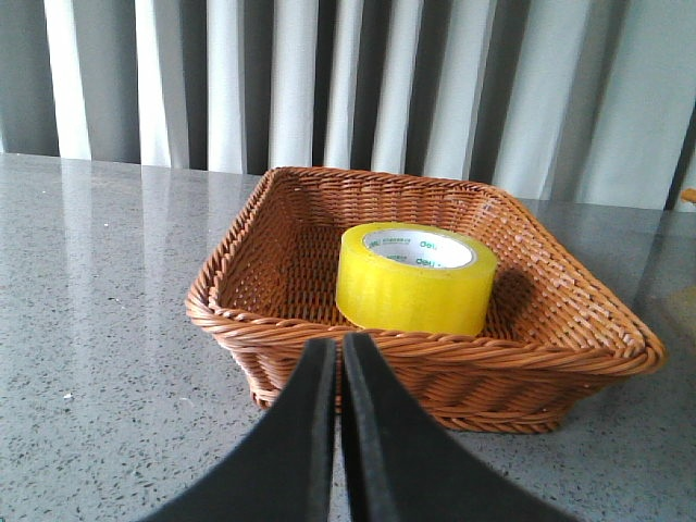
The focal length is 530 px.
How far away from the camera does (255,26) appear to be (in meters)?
0.731

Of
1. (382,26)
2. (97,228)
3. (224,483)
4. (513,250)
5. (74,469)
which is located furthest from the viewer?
(382,26)

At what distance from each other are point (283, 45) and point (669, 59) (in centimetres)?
51.2

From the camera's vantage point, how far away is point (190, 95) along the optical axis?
755mm

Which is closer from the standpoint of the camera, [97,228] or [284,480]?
[284,480]

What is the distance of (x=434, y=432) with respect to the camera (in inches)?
2.91

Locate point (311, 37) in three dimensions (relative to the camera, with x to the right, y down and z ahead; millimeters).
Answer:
(-49, -265, 711)

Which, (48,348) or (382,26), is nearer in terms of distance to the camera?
(48,348)

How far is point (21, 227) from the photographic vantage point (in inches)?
20.04

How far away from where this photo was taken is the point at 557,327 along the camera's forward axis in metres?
0.338

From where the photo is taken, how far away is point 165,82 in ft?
2.381

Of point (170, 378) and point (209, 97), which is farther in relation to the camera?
point (209, 97)

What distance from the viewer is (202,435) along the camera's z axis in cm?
27.1

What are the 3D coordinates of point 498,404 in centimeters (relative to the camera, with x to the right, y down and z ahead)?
(7.8, 8.7, 27.8)

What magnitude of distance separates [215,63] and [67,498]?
0.611 m

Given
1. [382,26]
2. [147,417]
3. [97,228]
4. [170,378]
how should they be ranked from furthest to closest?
[382,26] → [97,228] → [170,378] → [147,417]

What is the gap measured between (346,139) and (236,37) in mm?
198

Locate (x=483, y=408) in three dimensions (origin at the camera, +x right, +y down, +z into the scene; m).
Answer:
(0.071, 0.090, 0.282)

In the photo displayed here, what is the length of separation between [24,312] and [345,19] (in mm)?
520

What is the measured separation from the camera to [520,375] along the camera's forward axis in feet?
0.833

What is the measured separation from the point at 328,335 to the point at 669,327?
1.074 ft

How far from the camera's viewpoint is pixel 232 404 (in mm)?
294

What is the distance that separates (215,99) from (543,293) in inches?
21.32
